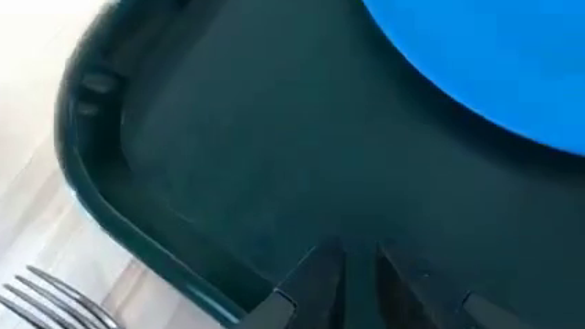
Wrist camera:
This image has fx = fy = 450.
### Which one's further back, the point at [407, 307] or the point at [97, 80]?
the point at [97, 80]

### How far is the point at [494, 181] from where the picture was taken in centimetres? Round it.
19 cm

### How far off is the point at [291, 149] from whoever took this picture in centimetres? Round it.
21 cm

